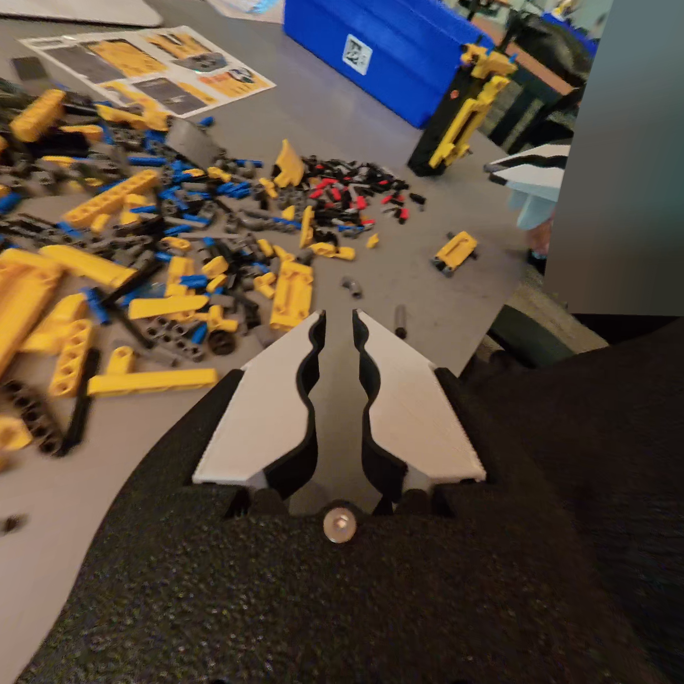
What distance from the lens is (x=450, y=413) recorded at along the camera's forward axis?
0.08m

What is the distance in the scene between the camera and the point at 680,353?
0.20 m

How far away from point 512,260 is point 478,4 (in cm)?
454.3

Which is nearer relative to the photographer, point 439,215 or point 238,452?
point 238,452

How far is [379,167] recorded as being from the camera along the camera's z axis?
339 mm

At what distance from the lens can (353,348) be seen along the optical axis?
204 mm

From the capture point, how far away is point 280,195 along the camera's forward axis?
25.0cm

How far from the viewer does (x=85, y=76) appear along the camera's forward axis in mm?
245

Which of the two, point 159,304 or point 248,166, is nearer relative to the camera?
point 159,304

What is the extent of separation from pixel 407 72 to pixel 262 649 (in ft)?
1.86

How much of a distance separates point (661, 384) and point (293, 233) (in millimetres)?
279

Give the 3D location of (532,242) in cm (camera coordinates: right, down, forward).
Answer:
(21.8, -11.5, 32.9)

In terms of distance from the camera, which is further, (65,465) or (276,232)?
(276,232)

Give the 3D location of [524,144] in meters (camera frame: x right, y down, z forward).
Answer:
(0.979, -1.059, 1.535)

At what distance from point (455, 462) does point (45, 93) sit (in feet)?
1.16

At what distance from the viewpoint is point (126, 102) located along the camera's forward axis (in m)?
0.25

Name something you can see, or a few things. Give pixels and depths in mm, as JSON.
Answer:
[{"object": "dark pin", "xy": [399, 319], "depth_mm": 226}, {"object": "grey elbow", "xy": [351, 286], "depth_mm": 225}, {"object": "grey table", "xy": [370, 122], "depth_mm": 401}, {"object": "blue bin", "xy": [370, 48], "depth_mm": 407}]

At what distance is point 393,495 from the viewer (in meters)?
0.07
